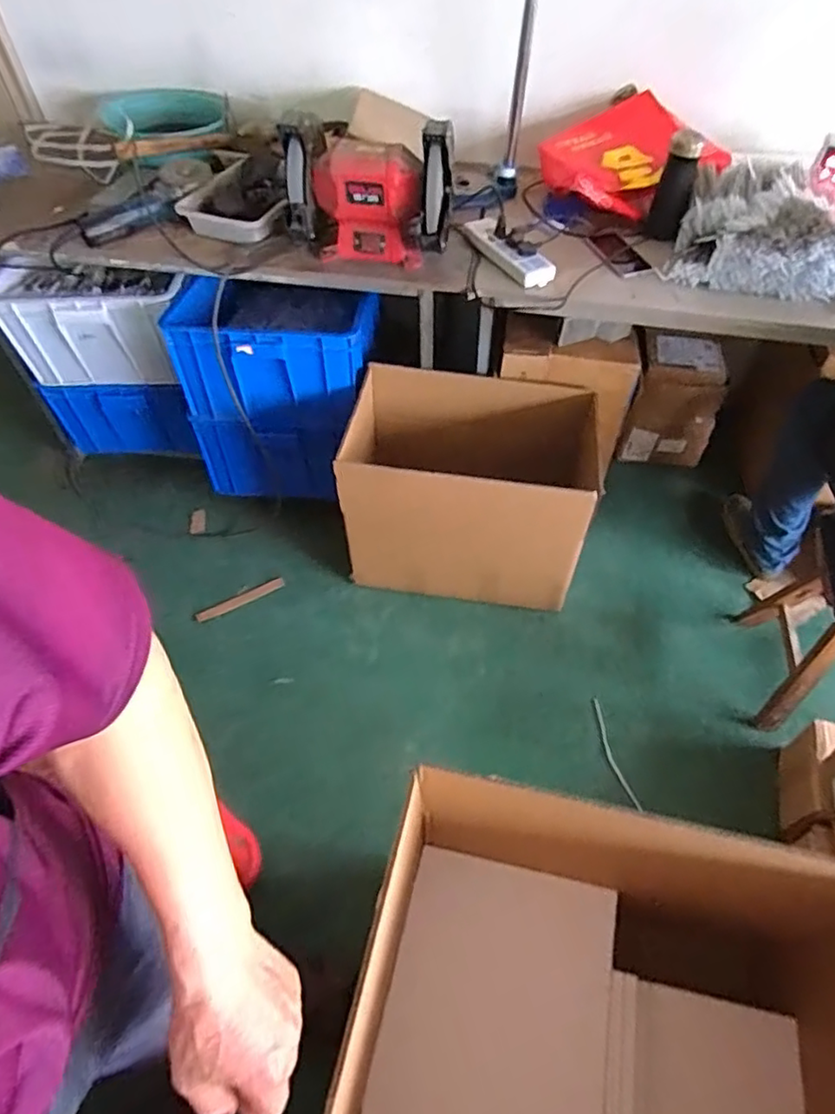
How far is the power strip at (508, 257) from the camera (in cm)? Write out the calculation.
Edges: (466, 222), (546, 286)
Physical size ≈ 19.8 cm
Apparent size = √((546 - 466)² + (286 - 222)²) = 102 px
Focal length ≈ 610 px
Distance from the camera = focal length · physical size / apparent size = 610 · 19.8 / 102 = 118.4 cm
